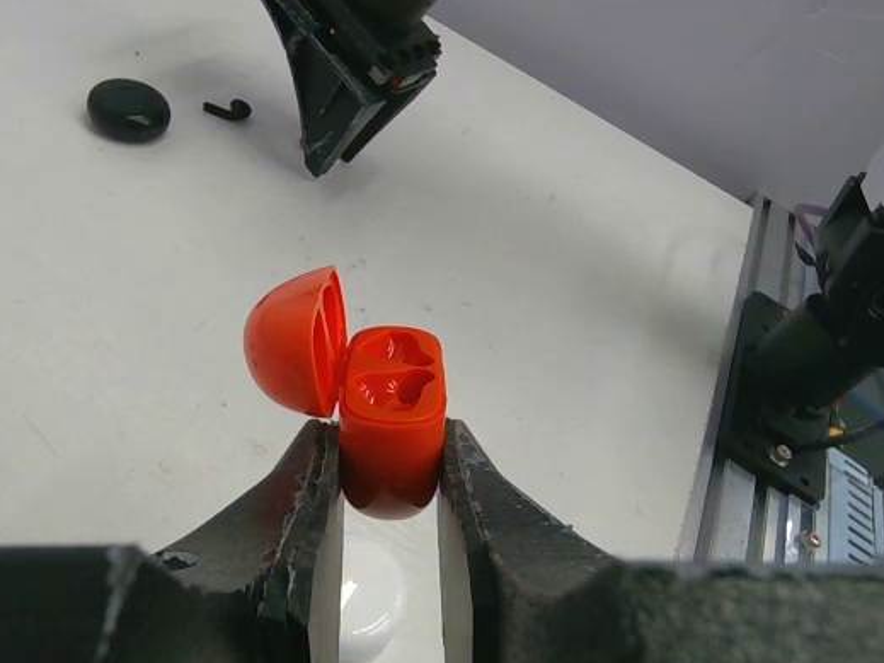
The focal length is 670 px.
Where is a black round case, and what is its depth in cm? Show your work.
Pixel: (128, 109)
Opposite edges: (87, 111), (169, 111)
Size in the image = 169 - 87 = 82 px
Actual size ≈ 4.8 cm
Distance = focal length × actual size / size in the image = 670 × 4.8 / 82 = 39.2 cm
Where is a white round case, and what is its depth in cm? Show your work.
Pixel: (360, 597)
Opposite edges: (371, 659), (375, 543)
Size in the image = √((375 - 371)² + (659 - 543)²) = 116 px
Actual size ≈ 4.4 cm
Distance = focal length × actual size / size in the image = 670 × 4.4 / 116 = 25.4 cm
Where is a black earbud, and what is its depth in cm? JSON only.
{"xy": [234, 111], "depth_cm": 46.3}
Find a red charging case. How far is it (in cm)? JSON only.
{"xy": [394, 415], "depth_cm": 12.1}
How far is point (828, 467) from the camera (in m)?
0.435
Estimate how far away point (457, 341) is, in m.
0.395
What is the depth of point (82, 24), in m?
0.481
